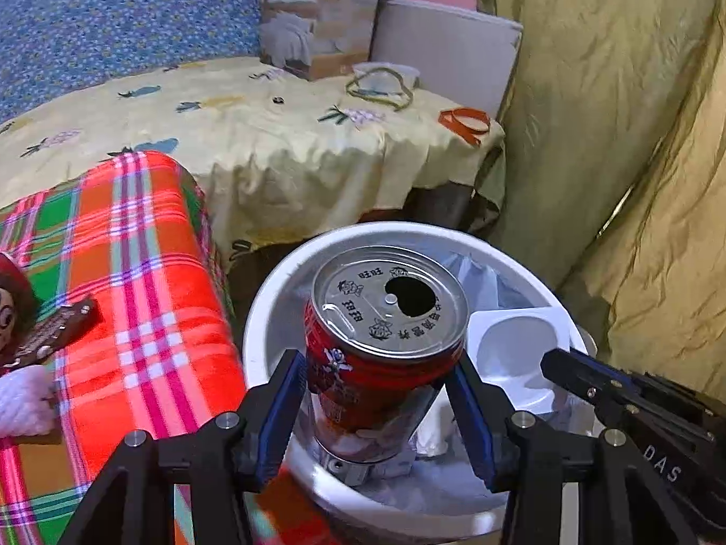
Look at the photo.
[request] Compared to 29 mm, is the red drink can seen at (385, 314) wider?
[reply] Yes.
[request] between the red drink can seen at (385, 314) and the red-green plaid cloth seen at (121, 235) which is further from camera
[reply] Measured from the camera, the farther of the red drink can seen at (385, 314) and the red-green plaid cloth seen at (121, 235) is the red-green plaid cloth.
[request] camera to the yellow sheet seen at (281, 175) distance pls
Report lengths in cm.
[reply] From the lens, the yellow sheet seen at (281, 175) is about 53.4 cm away.
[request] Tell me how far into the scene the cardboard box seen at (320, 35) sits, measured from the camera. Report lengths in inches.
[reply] From the lens, the cardboard box seen at (320, 35) is about 36.1 in away.
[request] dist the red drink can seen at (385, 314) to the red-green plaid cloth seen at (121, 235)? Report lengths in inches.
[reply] The straight-line distance between the red drink can seen at (385, 314) and the red-green plaid cloth seen at (121, 235) is 9.8 in.
